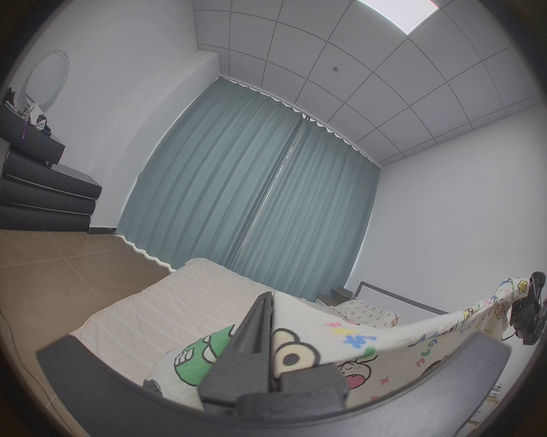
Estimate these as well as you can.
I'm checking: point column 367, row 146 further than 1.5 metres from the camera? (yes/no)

Yes

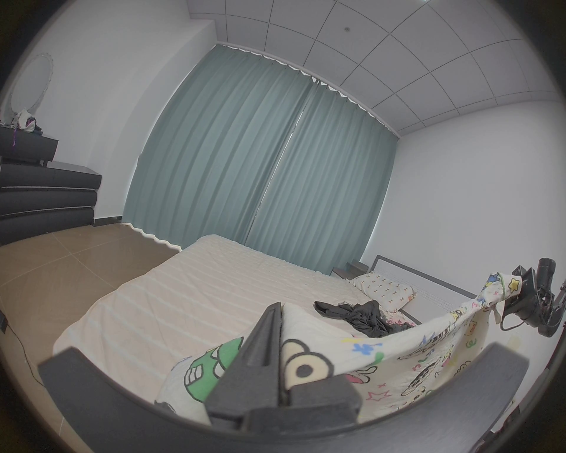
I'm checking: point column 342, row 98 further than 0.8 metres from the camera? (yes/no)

Yes

